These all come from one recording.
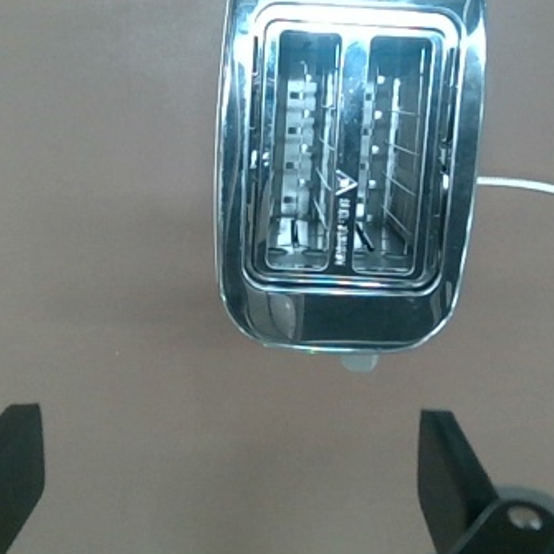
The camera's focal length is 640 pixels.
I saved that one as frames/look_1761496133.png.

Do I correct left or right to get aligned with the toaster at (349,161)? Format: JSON {"value": "right"}
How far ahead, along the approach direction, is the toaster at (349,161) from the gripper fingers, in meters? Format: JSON {"value_m": 0.218}
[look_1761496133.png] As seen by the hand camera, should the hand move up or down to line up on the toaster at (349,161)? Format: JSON {"value": "up"}
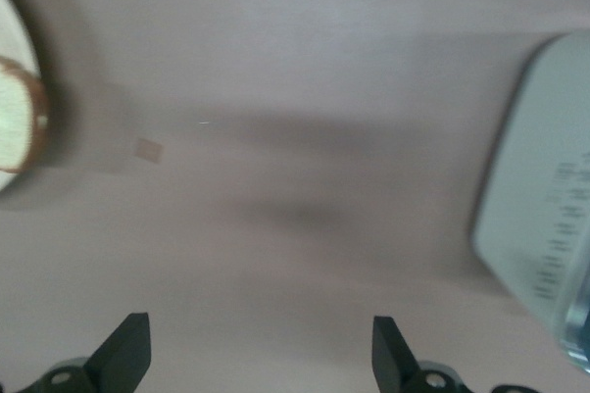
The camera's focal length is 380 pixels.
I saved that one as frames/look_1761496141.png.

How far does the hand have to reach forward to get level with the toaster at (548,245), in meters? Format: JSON {"value_m": 0.118}
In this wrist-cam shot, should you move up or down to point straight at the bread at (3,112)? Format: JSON {"value": "up"}
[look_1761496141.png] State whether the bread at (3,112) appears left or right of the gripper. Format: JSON {"value": "left"}
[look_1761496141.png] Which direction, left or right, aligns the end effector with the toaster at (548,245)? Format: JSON {"value": "right"}
